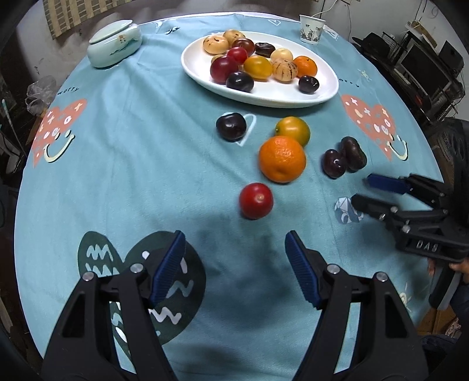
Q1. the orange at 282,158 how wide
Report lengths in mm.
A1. About 45 millimetres

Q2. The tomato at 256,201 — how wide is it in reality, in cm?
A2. About 2.9 centimetres

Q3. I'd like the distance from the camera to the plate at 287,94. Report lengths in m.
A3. About 0.226 metres

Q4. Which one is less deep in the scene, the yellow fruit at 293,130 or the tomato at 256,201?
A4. The tomato

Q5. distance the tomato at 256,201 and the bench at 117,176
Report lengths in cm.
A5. About 14.7 centimetres

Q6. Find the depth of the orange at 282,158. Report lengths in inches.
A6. About 5.9 inches

